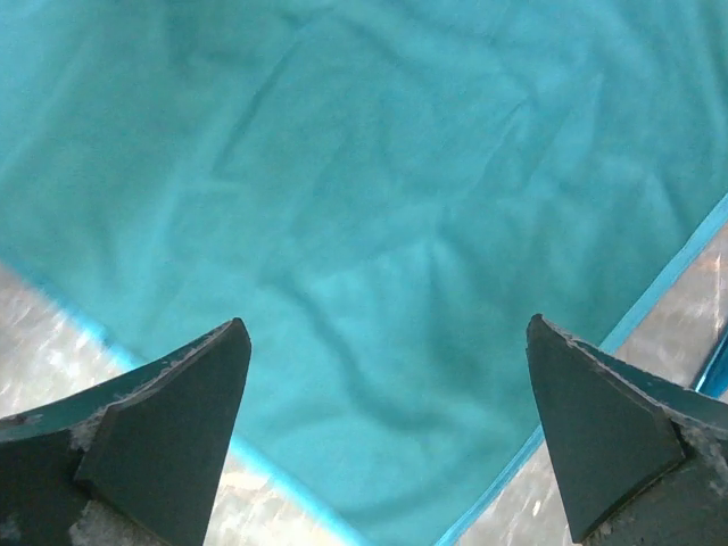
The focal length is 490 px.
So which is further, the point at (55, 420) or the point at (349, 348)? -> the point at (349, 348)
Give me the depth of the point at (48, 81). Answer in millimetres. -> 305 mm
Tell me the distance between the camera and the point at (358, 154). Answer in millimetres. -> 279 mm
